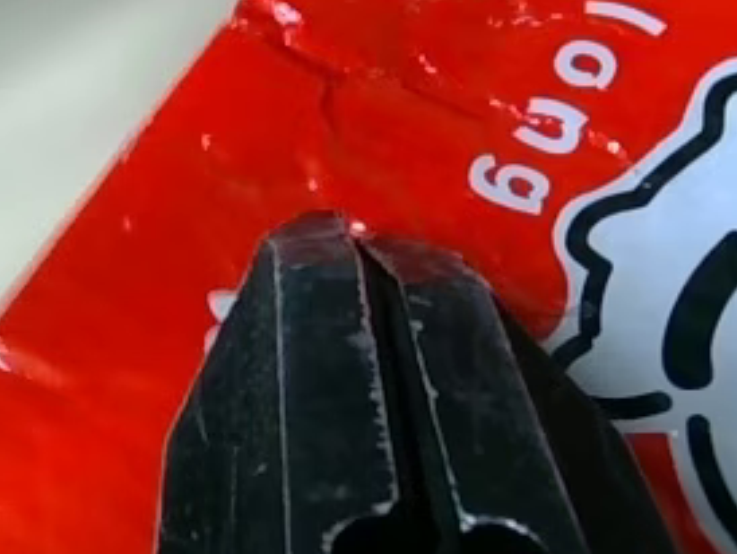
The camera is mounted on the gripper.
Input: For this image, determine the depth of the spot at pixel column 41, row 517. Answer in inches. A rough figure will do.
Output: 4 in.
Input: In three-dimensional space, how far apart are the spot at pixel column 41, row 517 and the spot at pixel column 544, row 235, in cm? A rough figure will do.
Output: 6 cm.
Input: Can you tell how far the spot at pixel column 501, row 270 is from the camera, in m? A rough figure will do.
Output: 0.11 m.
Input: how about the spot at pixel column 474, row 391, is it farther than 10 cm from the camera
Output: No.
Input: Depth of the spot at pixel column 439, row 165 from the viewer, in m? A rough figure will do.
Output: 0.11 m.
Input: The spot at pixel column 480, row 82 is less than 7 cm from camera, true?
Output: No.
